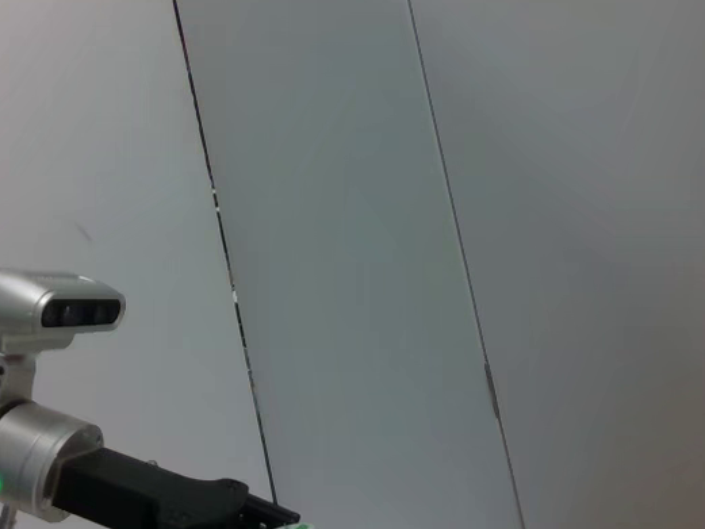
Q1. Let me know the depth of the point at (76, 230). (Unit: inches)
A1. ~35.5 inches

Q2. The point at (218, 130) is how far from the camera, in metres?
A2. ~0.970 metres

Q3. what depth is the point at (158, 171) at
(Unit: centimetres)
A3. ~96.2 centimetres

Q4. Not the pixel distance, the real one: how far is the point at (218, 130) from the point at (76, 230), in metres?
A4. ~0.199 metres

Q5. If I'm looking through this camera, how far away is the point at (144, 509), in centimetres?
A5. ~49.9 centimetres

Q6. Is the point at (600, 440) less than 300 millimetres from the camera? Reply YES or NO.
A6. NO

